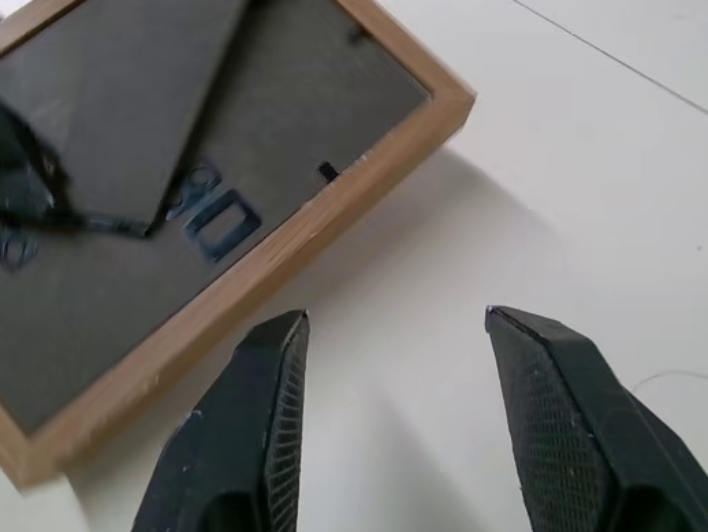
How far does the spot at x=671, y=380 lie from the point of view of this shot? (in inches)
6.2 in.
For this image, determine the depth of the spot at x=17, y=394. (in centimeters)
13.4 cm.
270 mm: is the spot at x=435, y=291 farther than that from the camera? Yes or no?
No.
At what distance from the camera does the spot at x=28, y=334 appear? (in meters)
0.138 m.
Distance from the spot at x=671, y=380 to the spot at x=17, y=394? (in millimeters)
181 mm.
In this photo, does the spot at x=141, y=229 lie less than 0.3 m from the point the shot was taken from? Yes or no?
Yes.
